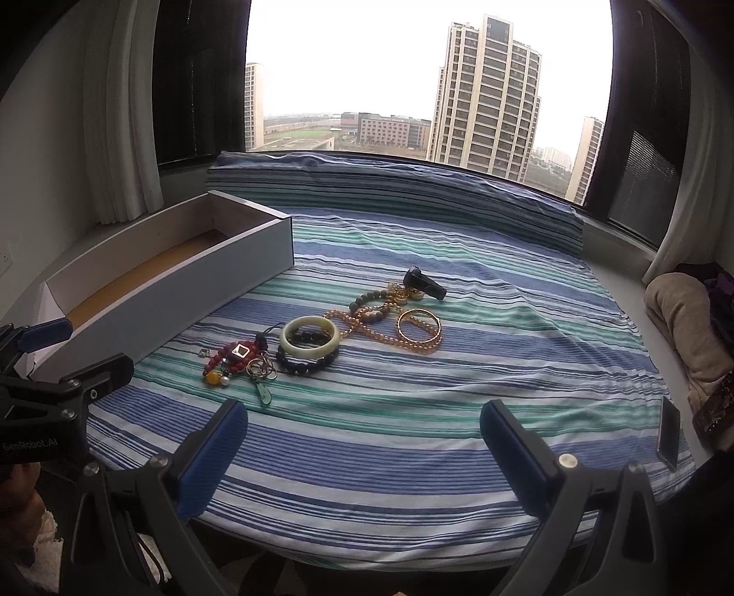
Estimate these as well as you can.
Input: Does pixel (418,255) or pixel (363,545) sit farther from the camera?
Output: pixel (418,255)
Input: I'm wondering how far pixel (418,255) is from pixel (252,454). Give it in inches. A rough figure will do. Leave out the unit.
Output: 19
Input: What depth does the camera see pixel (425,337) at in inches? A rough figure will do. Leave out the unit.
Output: 16
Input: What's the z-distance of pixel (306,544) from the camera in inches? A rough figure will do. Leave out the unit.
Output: 7
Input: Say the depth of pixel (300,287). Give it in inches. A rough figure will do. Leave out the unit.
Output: 18
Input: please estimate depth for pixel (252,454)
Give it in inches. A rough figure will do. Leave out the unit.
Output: 10
